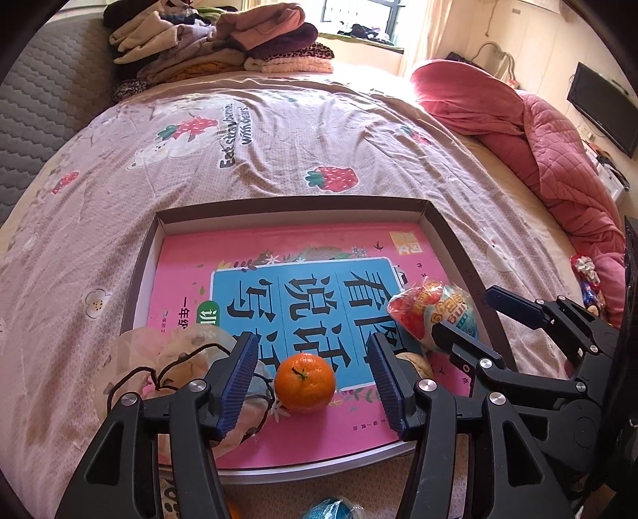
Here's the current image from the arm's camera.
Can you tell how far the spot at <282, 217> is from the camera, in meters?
0.243 meters
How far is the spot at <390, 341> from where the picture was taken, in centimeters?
18.8 centimeters
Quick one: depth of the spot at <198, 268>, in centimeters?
20.7 centimeters
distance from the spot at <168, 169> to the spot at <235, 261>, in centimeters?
20.1 centimeters
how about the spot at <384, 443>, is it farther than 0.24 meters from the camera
No
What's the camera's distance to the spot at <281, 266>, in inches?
8.6 inches
